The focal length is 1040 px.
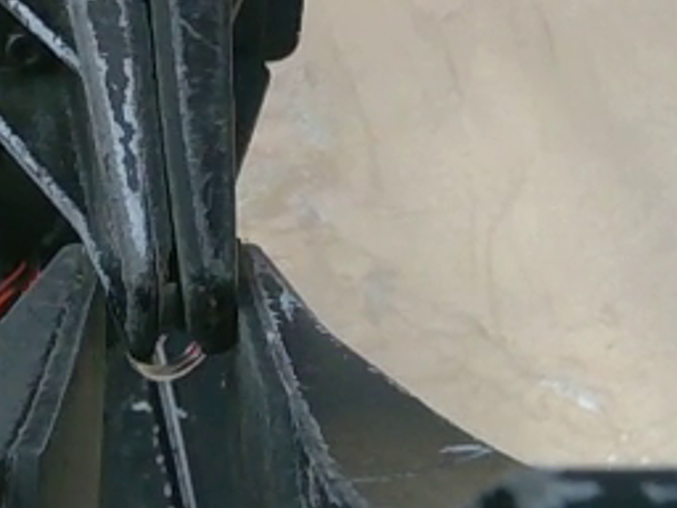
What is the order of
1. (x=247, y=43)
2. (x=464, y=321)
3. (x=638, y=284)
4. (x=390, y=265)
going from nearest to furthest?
(x=247, y=43) < (x=638, y=284) < (x=464, y=321) < (x=390, y=265)

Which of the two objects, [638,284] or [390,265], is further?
[390,265]

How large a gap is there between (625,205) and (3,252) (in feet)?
0.980

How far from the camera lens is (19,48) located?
16.4 cm

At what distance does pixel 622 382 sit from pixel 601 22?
0.535 ft

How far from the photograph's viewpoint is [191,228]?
117 millimetres

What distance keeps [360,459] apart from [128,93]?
0.191 ft

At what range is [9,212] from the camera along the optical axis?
504 millimetres

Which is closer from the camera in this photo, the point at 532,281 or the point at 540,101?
the point at 532,281

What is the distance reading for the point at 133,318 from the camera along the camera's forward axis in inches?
4.66

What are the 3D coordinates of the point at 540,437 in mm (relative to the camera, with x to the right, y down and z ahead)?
(67, 61, 377)

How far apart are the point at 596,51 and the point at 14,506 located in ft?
1.340

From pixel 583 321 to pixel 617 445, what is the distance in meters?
0.047

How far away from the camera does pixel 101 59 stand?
118 mm

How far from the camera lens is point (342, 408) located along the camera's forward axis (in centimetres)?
8.9

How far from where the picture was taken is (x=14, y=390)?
89 mm

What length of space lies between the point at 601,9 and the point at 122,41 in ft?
1.229

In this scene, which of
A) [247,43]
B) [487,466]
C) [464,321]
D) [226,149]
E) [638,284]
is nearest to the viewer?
[487,466]

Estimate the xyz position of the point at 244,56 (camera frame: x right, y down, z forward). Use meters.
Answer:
(-0.016, -0.034, 0.179)

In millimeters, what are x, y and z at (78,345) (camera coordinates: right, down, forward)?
(-27, 9, 107)

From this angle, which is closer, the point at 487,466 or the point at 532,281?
the point at 487,466

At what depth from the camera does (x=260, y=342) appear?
0.112 meters

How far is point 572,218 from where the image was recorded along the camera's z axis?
16.31 inches
